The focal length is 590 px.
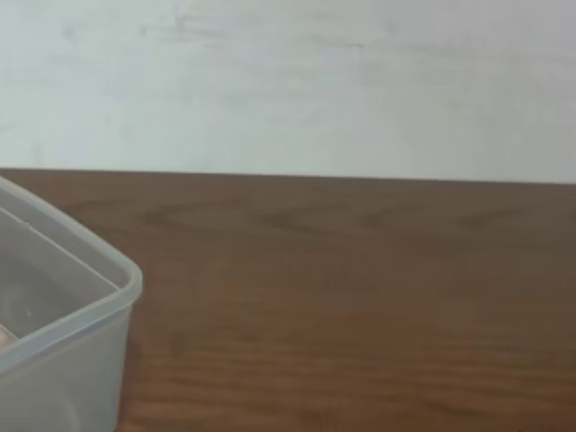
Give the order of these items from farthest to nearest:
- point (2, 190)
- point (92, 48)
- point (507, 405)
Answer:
point (92, 48)
point (507, 405)
point (2, 190)

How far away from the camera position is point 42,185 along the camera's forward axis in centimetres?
53.6

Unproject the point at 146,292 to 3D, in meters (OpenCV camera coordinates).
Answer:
(-0.102, 0.055, 0.413)

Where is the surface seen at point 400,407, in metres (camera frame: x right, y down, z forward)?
(0.065, 0.114, 0.355)

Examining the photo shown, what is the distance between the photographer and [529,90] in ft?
2.250

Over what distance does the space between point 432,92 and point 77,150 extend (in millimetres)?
369

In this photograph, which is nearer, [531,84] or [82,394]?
[82,394]

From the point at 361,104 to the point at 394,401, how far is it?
35.5 cm

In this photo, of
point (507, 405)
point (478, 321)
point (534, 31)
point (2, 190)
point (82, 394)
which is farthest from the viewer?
point (534, 31)

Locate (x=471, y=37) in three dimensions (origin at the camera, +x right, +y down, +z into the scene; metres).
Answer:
(0.179, -0.177, 0.635)

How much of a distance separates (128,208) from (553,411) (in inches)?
14.19

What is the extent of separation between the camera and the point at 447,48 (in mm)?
633

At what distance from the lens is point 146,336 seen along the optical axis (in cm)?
37.1

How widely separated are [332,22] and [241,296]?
29.3cm

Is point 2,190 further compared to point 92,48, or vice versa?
point 92,48

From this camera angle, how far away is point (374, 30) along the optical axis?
59.8 centimetres

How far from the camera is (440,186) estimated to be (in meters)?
0.683

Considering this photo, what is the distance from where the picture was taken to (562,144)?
2.406 ft

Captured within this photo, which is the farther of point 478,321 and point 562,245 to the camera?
point 562,245

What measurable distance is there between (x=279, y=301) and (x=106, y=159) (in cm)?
25.6

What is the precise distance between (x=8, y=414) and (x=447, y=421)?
24.7 centimetres

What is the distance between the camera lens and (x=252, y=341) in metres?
0.385

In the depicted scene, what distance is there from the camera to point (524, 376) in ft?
1.322
